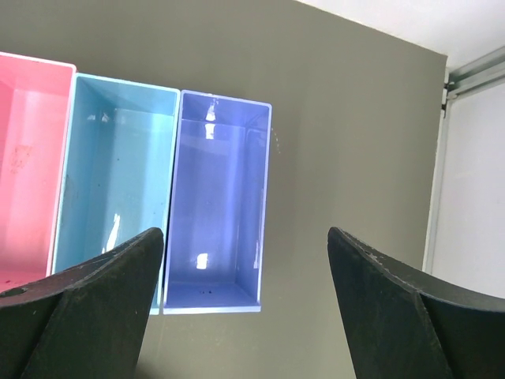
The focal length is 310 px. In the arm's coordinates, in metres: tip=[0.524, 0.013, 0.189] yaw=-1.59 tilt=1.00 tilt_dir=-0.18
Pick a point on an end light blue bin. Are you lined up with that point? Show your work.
End light blue bin: at (216, 225)
Spot straight below the gripper: (206, 230)
Error right in the picture ≈ 0.010 m
Error up in the picture ≈ 0.004 m
Picture right, in the arm's axes = (cos(yaw), sin(yaw)) = (cos(-1.59), sin(-1.59)) = (-0.019, -1.000)
Picture up, in the arm's axes = (-sin(yaw), cos(yaw)) = (1.000, -0.019)
Move = error right × picture right + error up × picture up = 0.010 × (-0.019, -1.000) + 0.004 × (1.000, -0.019) = (0.004, -0.010) m
Goal = tip + move = (0.524, 0.013) + (0.004, -0.010) = (0.528, 0.003) m
Distance to move = √(0.004² + (-0.010)²) = 0.011 m
Lined up (within 0.02 m)? 0.011 < 0.02, so yes
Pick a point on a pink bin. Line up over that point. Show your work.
Pink bin: at (35, 86)
Spot straight below the gripper: (206, 230)
Error right in the picture ≈ -0.150 m
Error up in the picture ≈ 0.120 m
Picture right, in the arm's axes = (cos(yaw), sin(yaw)) = (cos(-1.59), sin(-1.59)) = (-0.019, -1.000)
Picture up, in the arm's axes = (-sin(yaw), cos(yaw)) = (1.000, -0.019)
Move = error right × picture right + error up × picture up = -0.150 × (-0.019, -1.000) + 0.120 × (1.000, -0.019) = (0.123, 0.148) m
Goal = tip + move = (0.524, 0.013) + (0.123, 0.148) = (0.647, 0.161) m
Distance to move = √(0.123² + 0.148²) = 0.192 m
Already lined up (within 0.02 m)? 0.192 ≥ 0.02, so no
